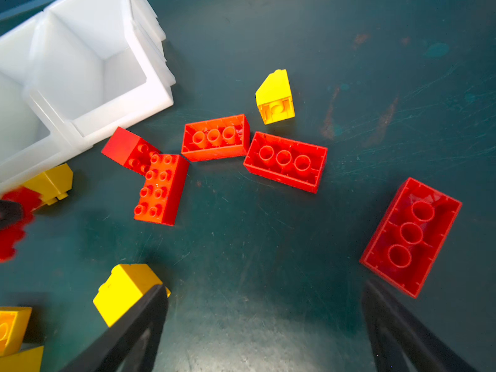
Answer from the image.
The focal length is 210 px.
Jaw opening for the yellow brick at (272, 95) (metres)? Roughly 0.032m
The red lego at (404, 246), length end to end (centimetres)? Roughly 6.5cm
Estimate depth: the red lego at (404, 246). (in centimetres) Roughly 13.5cm
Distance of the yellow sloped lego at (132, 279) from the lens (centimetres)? Roughly 16.8cm
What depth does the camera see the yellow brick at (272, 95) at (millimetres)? Roughly 191mm
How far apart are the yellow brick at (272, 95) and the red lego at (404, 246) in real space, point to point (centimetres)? Roughly 14.7cm
